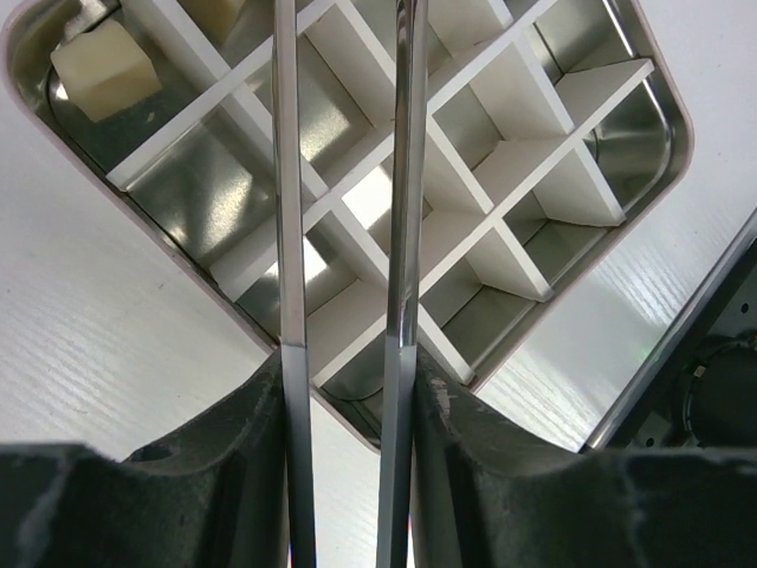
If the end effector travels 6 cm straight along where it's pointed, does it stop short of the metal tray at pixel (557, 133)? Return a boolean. true
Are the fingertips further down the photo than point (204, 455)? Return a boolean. False.
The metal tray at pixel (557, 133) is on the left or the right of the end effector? The answer is right.
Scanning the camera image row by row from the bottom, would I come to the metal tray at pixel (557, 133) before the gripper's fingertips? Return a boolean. False.
